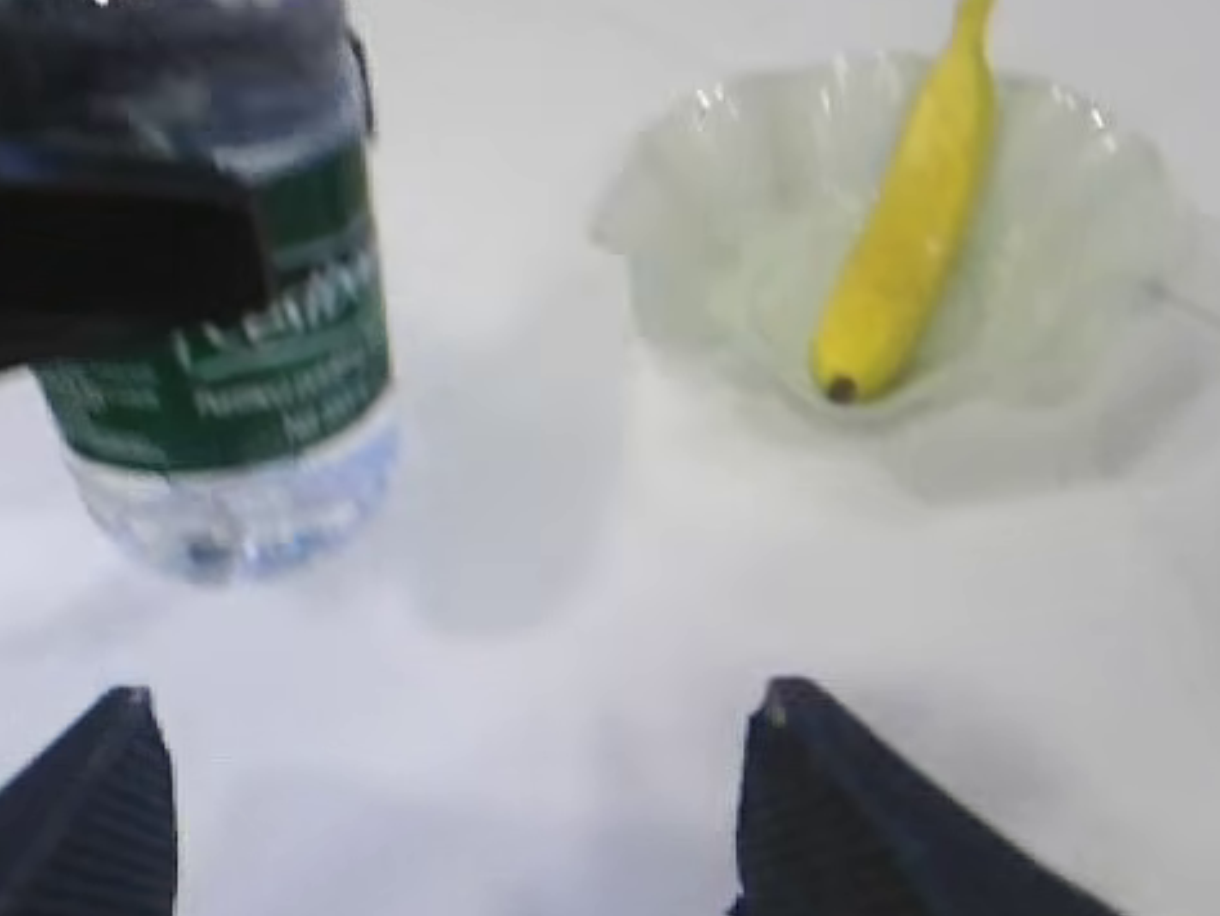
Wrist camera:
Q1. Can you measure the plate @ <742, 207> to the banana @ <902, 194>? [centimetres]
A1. Roughly 7.6 cm in a straight line.

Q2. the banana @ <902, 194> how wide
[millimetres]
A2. About 39 mm, judging by the image.

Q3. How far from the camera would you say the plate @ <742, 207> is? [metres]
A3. 0.592 m.

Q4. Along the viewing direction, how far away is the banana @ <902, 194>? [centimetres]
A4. Somewhere near 54.0 cm.

